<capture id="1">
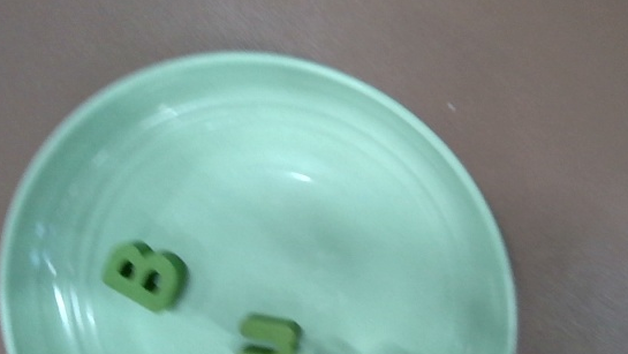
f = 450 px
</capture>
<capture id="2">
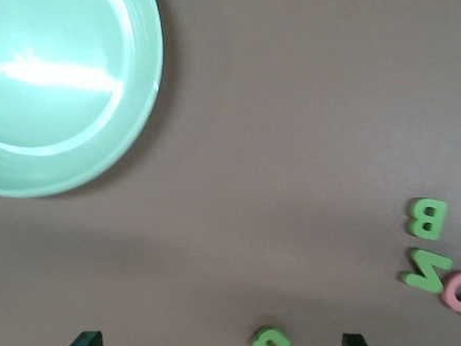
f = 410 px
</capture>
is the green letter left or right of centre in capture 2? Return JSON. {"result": "right"}
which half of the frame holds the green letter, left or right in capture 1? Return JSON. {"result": "left"}
